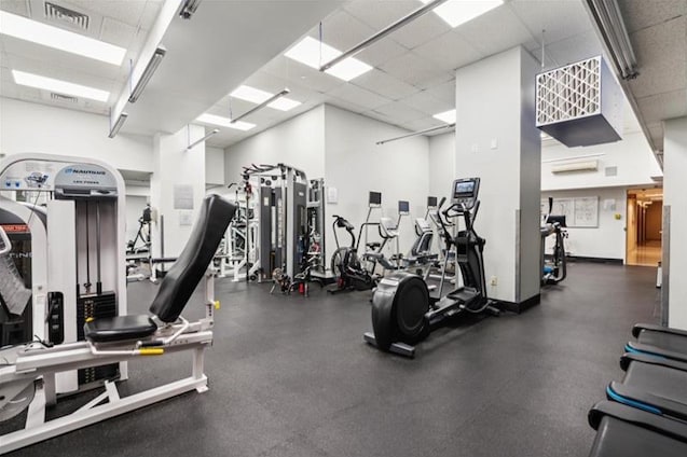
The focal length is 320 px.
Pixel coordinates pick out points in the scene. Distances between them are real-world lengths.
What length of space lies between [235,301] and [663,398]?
15.9 ft

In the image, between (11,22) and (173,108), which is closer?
(11,22)

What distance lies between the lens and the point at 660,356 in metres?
1.93

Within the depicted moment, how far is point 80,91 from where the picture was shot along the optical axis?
5.98 metres

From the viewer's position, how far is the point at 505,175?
456 cm

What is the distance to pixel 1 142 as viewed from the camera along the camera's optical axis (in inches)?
242

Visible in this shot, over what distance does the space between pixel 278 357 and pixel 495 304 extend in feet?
10.5

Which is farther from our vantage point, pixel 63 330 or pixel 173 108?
pixel 173 108

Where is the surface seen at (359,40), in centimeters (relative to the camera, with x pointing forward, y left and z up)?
(450, -22, 261)

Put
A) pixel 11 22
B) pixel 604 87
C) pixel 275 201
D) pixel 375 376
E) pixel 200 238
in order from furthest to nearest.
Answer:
1. pixel 275 201
2. pixel 11 22
3. pixel 604 87
4. pixel 375 376
5. pixel 200 238

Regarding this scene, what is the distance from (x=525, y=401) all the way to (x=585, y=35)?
180 inches

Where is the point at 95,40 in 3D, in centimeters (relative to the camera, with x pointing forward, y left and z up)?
(441, 337, 256)

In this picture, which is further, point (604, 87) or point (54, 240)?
point (604, 87)

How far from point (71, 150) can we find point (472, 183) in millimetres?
8052

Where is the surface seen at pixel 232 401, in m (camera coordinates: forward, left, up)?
(2.25, 0.77, -1.20)

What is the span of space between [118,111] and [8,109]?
214cm

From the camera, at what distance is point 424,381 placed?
2.52 meters

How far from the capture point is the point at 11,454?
1.71 metres

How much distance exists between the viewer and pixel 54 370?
1852 mm

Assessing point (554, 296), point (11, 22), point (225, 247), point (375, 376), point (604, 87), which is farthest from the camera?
point (225, 247)

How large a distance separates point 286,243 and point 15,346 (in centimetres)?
408

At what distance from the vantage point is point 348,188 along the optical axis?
24.2 ft

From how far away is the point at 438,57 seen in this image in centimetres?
490
